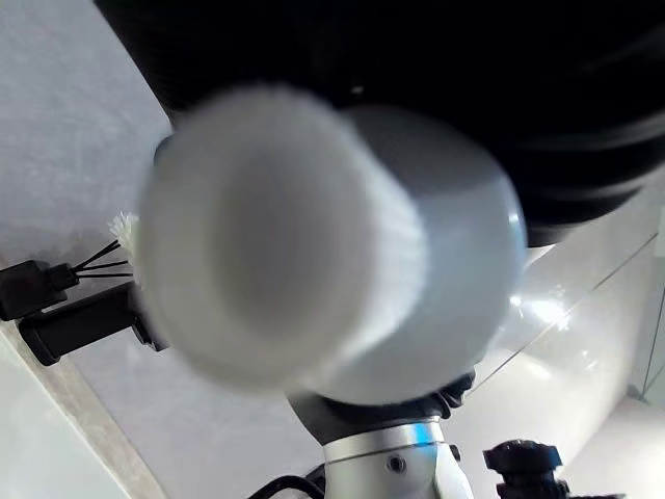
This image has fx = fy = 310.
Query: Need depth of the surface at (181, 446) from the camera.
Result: roughly 42.5 cm
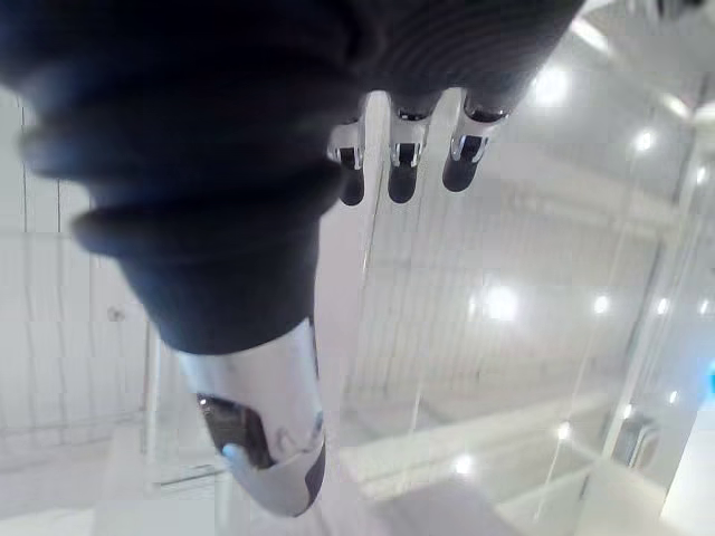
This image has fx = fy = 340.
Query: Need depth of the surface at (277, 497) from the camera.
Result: roughly 10.5 cm
